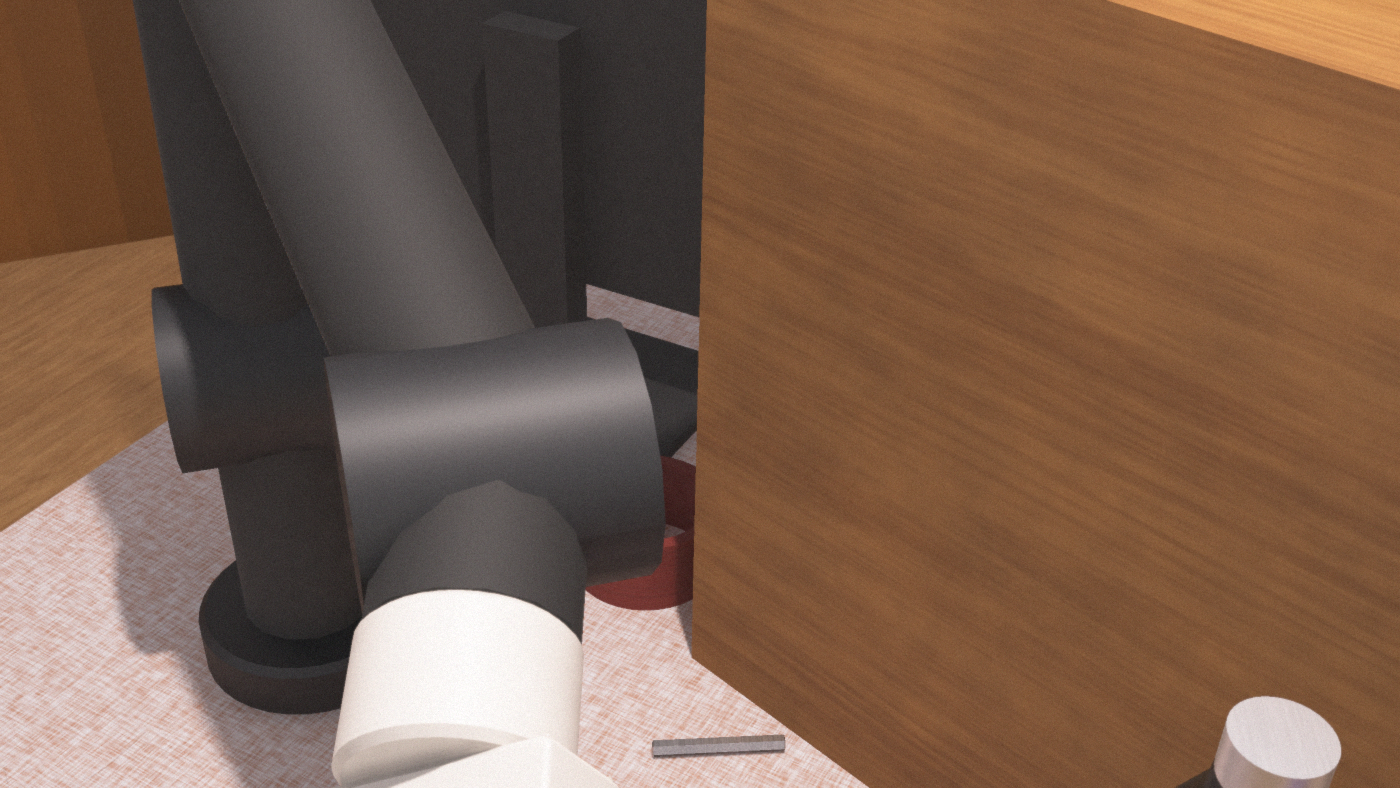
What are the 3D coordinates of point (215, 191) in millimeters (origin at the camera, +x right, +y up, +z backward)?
(-227, 95, -711)

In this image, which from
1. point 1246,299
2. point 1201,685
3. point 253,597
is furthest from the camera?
point 253,597

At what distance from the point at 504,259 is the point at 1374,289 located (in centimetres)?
63.7

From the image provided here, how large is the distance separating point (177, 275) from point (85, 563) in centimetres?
219.9

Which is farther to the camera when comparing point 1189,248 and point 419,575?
point 1189,248

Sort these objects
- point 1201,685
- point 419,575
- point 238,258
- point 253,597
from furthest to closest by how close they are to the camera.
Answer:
point 253,597 > point 238,258 > point 1201,685 > point 419,575

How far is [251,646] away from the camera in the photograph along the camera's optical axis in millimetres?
826

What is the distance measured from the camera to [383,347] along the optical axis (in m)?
0.526

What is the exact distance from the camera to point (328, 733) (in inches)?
32.36

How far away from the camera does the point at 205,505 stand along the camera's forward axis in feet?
3.221

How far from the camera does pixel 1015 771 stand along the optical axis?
708 millimetres

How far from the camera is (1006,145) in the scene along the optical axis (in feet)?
1.874

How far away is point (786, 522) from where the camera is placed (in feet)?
2.495

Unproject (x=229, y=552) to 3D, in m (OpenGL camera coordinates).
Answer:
(-0.292, -0.098, -0.944)

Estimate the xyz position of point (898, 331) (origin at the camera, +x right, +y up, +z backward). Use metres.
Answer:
(0.085, 0.027, -0.651)

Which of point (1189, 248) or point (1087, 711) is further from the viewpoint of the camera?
point (1087, 711)

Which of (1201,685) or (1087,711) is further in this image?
(1087,711)

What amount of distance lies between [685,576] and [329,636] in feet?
0.682

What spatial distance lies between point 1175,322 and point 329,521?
1.483 ft

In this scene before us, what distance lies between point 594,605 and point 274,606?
190 millimetres

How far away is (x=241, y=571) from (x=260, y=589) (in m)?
0.016

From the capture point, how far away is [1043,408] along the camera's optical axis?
1.998 ft

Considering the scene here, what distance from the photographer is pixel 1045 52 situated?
0.543m
